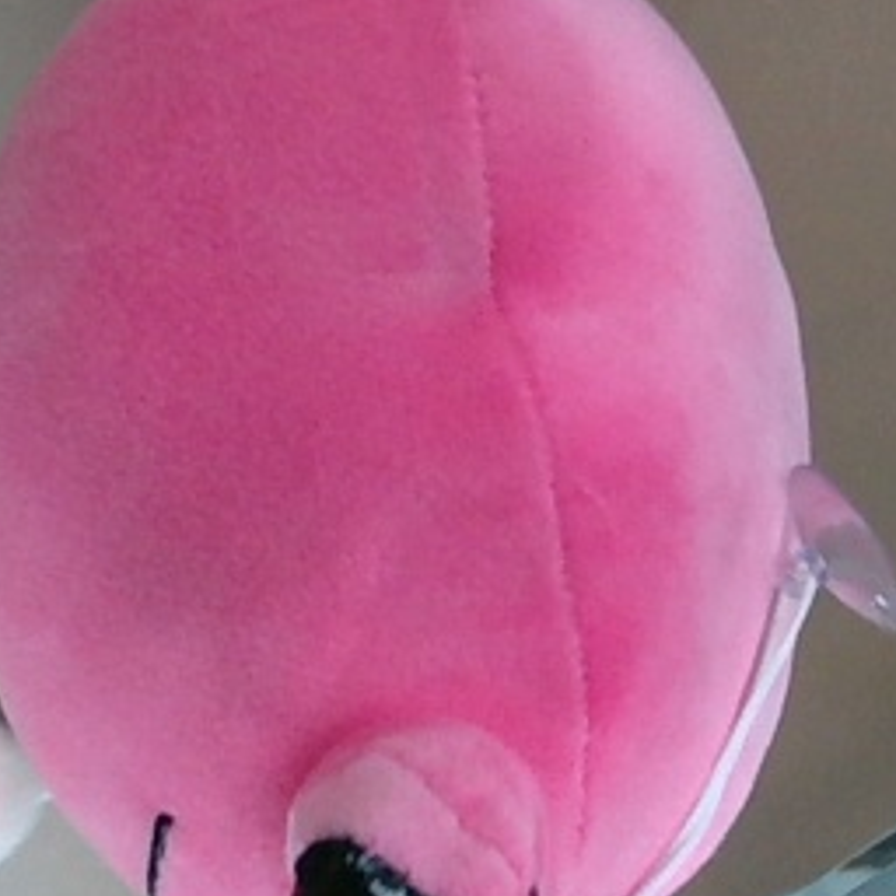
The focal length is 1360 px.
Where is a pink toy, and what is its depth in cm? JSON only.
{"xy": [390, 526], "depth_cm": 15.5}
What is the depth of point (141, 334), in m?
0.164
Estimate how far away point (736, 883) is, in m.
1.028
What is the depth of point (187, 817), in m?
0.159
